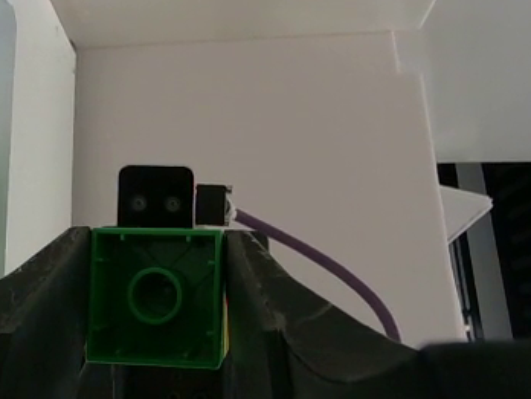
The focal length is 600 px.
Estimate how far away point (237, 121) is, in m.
0.918
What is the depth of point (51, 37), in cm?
77.9
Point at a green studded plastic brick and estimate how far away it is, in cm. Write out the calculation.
Position in the image: (157, 280)
Opposite edges: (154, 365), (158, 229)
Apparent span = sqrt((158 - 154)^2 + (365 - 229)^2) = 136 px
Actual span: about 3.1 cm
Depth = focal length * actual span / apparent span = 600 * 3.1 / 136 = 13.7 cm
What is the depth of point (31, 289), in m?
0.100
